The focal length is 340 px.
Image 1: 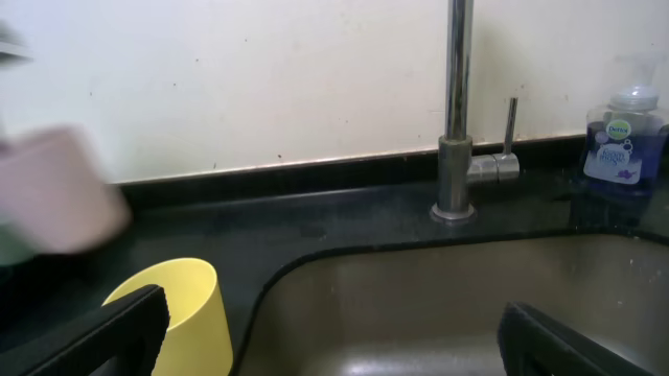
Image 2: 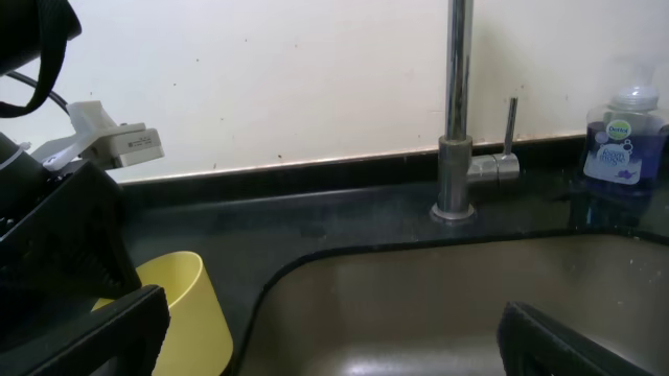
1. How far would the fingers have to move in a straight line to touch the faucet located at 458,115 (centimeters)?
31.2 centimeters.
